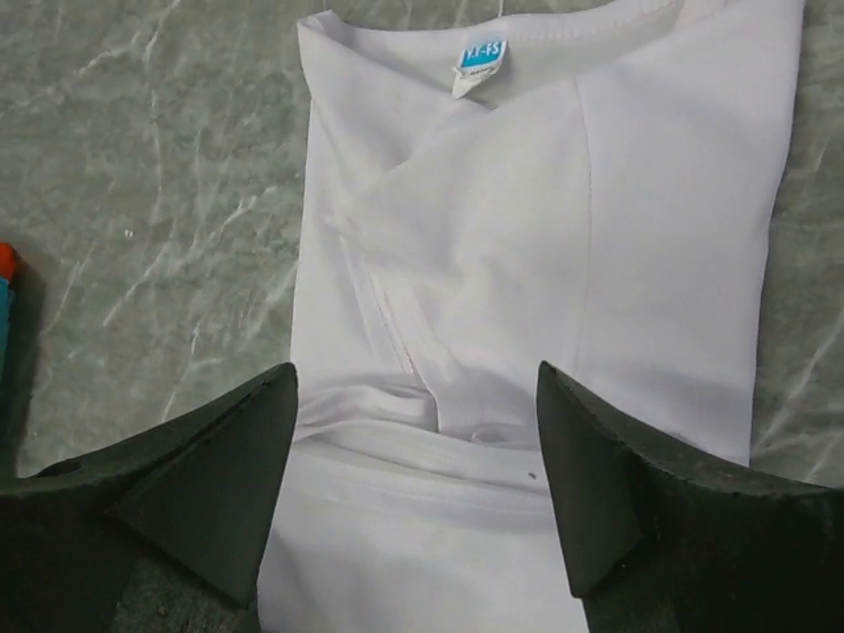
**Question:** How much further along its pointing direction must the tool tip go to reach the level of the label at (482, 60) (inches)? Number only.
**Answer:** 6.6

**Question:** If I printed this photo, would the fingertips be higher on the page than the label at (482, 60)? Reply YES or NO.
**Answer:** NO

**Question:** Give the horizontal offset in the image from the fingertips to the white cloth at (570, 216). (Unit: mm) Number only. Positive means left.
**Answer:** -66

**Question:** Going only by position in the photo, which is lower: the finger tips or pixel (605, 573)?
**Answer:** pixel (605, 573)

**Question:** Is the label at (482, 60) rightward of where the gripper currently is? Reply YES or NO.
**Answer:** YES

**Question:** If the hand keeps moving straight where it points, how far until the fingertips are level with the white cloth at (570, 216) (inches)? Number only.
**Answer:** 4.0

